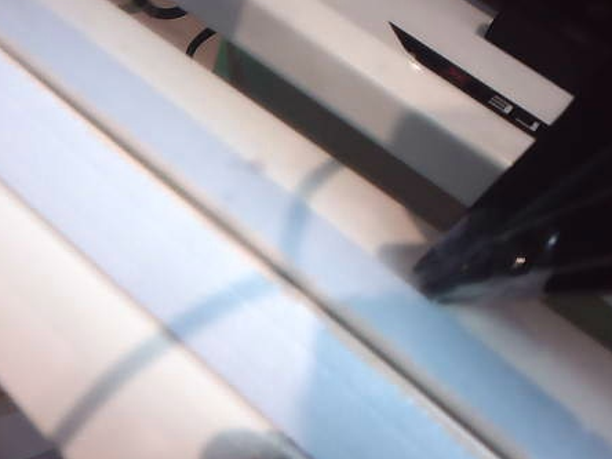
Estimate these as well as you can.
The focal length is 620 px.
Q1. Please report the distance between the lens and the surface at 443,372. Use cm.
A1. about 11.6 cm

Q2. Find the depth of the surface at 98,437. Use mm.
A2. about 116 mm

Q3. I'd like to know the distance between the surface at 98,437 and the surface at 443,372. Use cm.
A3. about 6.4 cm

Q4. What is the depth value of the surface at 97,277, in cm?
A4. about 12.8 cm

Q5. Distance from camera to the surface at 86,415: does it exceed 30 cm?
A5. nope

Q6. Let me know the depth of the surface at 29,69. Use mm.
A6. about 143 mm

